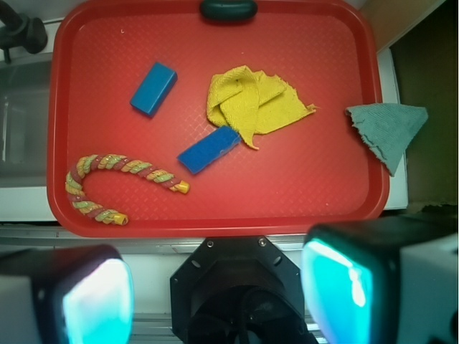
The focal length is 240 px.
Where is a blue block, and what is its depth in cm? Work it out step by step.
Position in the image: (154, 87)
Endpoints: (140, 110), (168, 67)
Apparent size = √((168 - 140)² + (110 - 67)²) = 51 px
Physical size ≈ 6.2 cm
Distance from the camera = focal length × physical size / apparent size = 240 × 6.2 / 51 = 29.2 cm
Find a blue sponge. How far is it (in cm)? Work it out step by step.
Position in the image: (209, 150)
Endpoints: (185, 166), (234, 131)
Apparent size = √((234 - 185)² + (166 - 131)²) = 60 px
Physical size ≈ 6.8 cm
Distance from the camera = focal length × physical size / apparent size = 240 × 6.8 / 60 = 27.2 cm
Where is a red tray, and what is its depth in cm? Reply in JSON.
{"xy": [315, 194], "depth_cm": 28.7}
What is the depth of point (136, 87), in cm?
29.0
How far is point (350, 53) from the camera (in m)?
0.30
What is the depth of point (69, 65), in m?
0.29
